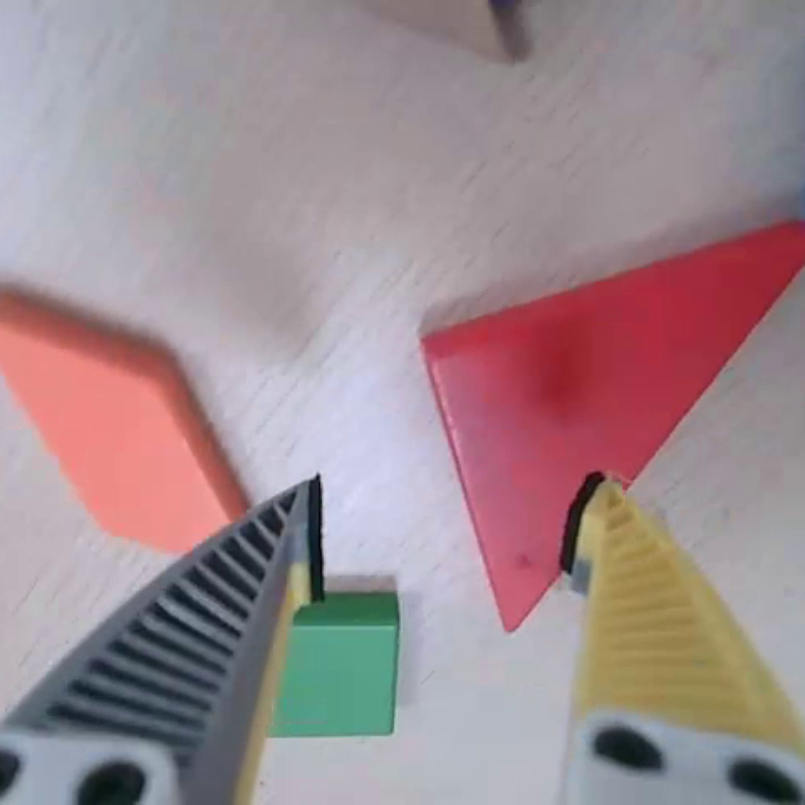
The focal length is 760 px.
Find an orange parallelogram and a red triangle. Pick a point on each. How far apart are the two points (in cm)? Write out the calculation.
Orange parallelogram: pixel (98, 421), depth ~ 13.8 cm
Red triangle: pixel (599, 378), depth ~ 13.8 cm
Offset in the image plane ~ 9.1 cm
Depth offset = 13.8 - 13.8 = 0.0 cm
Straight-line distance = sqrt(offset in the image plane**2 + depth offset**2) = sqrt(9.1**2 + 0.0**2) = 9.1 cm
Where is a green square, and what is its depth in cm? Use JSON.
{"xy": [339, 663], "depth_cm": 16.0}
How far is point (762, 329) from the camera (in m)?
0.137
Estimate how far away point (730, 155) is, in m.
0.123
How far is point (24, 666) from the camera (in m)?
0.167
